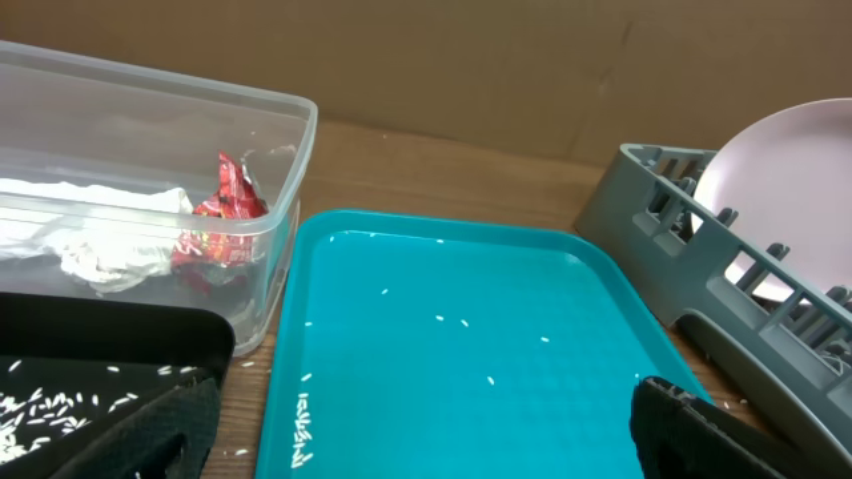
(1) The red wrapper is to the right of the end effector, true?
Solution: no
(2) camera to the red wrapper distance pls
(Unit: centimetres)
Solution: roughly 23 cm
